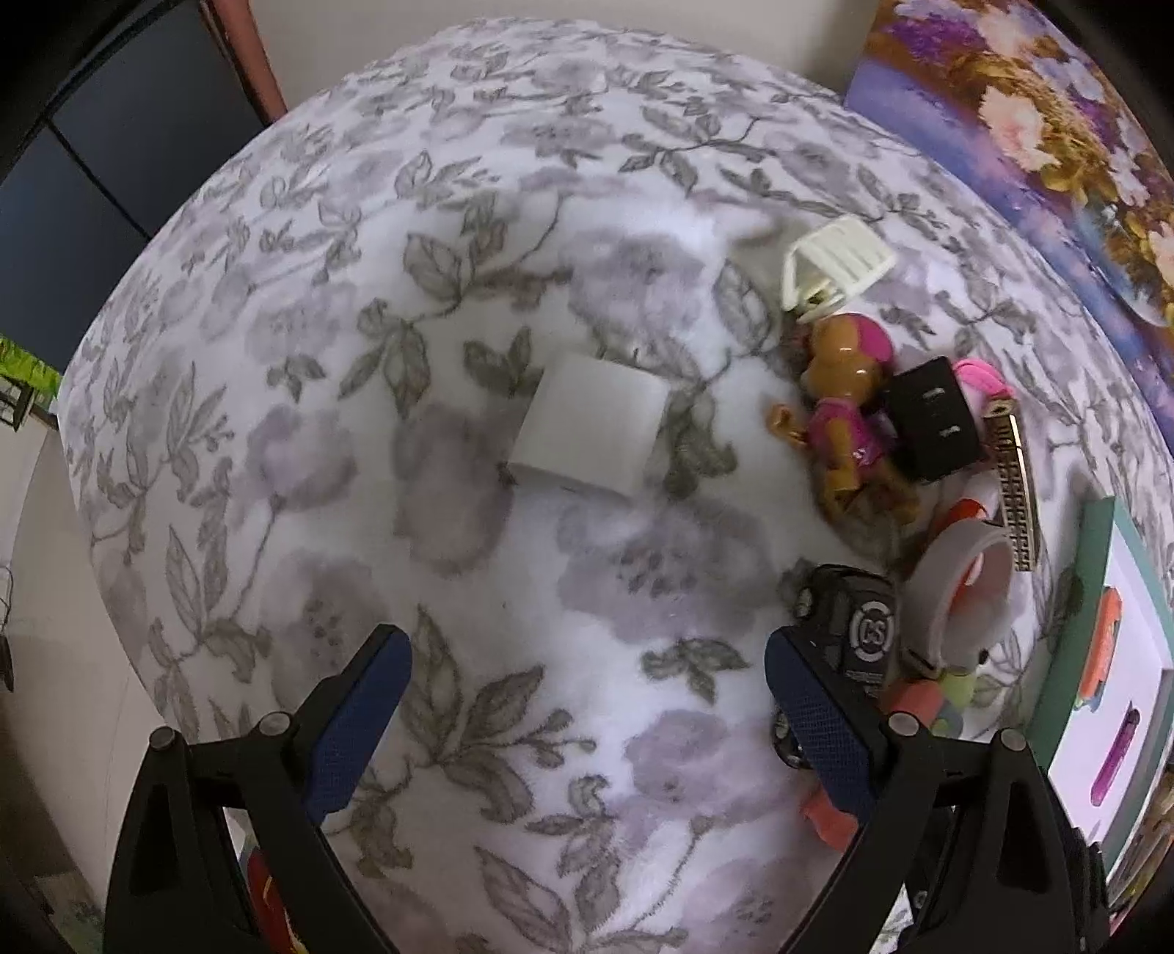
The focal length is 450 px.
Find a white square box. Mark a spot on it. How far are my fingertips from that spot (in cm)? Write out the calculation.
Where the fingertips would meet: pixel (584, 621), depth: about 13.1 cm
White square box: pixel (588, 421), depth: about 13.6 cm
Forward = object depth - fingertip depth = 13.6 - 13.1 = 0.5 cm
Right of the fingertips: about 0.1 cm
Down from the fingertips: about -6.0 cm
Total distance = sqrt(forward^2 + right^2 + down^2) = sqrt(0.5^2 + 0.1^2 + (-6.0)^2) = 6.0 cm
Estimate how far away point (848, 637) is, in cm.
11.7
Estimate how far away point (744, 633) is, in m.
0.144
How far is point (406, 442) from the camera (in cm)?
16.3
